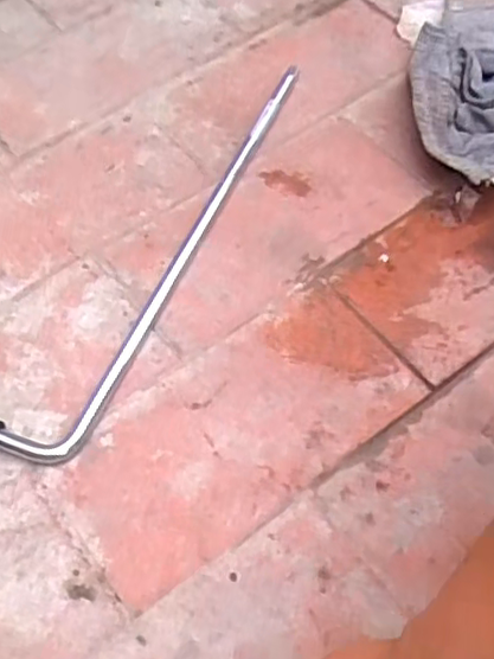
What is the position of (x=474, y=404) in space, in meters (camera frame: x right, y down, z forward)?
(0.188, 0.062, 0.622)

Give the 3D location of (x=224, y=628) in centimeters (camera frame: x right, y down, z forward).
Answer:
(-1.6, 21.5, 53.7)

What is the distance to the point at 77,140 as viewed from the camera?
0.777 metres

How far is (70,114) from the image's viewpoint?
0.800 meters

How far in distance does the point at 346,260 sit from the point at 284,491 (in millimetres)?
230

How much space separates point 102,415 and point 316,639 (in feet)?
0.795

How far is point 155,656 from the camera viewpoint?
52.7 cm

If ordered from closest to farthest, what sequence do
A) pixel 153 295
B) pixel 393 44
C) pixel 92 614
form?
pixel 92 614 < pixel 153 295 < pixel 393 44

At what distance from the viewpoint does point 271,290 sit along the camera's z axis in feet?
2.220

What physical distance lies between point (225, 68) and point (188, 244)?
0.236 metres

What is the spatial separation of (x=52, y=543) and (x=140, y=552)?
68 millimetres

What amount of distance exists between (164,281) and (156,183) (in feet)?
0.385

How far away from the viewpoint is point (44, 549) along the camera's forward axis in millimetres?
564

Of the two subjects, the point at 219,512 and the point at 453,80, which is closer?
the point at 219,512

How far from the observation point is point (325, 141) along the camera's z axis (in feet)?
2.528

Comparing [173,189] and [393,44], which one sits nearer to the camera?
[173,189]

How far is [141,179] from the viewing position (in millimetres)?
748

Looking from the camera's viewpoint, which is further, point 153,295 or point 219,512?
point 153,295

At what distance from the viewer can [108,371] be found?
2.107 feet

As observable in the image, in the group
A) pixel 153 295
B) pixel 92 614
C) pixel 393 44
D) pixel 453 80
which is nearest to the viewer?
pixel 92 614

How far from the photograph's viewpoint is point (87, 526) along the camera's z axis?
572mm

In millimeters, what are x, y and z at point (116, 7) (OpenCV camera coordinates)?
(-155, -381, 882)

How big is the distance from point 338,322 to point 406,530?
18.7 centimetres
